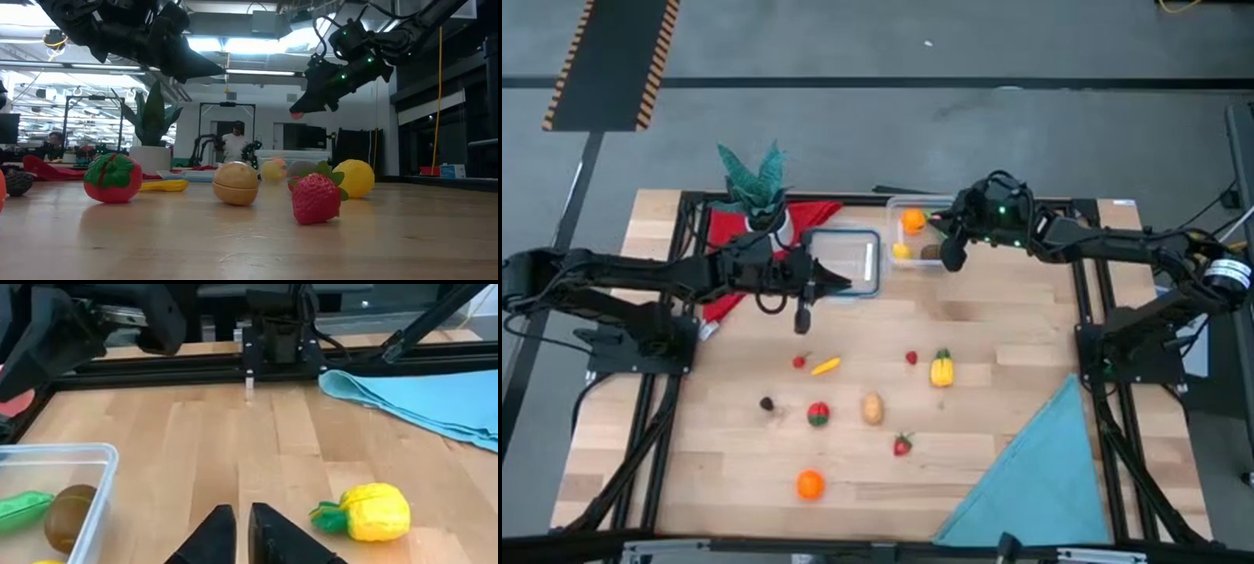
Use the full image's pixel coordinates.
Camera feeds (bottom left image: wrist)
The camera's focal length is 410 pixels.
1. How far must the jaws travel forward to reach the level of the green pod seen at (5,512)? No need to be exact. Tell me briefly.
Roughly 9 inches ahead of the tips.
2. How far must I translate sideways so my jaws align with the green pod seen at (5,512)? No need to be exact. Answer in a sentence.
My estimate is 8 inches left.
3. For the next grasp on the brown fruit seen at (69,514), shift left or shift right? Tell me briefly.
Left, judging by the image.
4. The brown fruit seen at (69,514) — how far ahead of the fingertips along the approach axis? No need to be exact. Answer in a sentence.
The brown fruit seen at (69,514) is 8 inches ahead.
